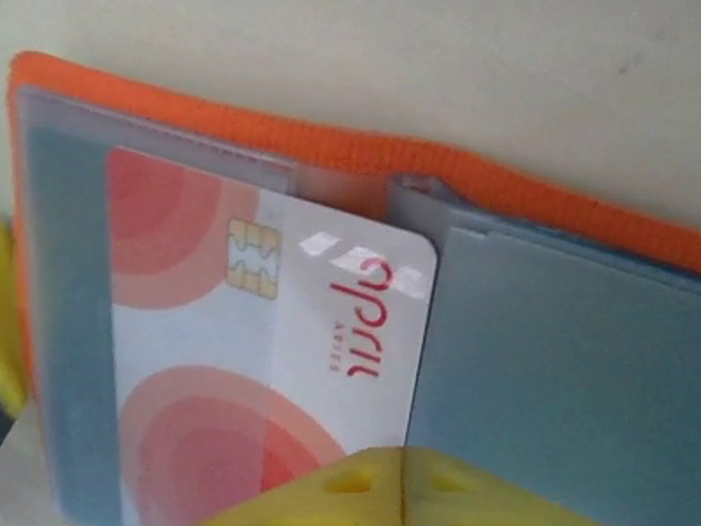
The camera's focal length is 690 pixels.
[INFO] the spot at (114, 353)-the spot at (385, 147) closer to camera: the spot at (385, 147)
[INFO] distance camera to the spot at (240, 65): 107 mm
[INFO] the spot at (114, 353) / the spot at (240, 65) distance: 57 mm
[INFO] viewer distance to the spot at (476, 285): 90 mm
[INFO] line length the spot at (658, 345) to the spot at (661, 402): 8 mm
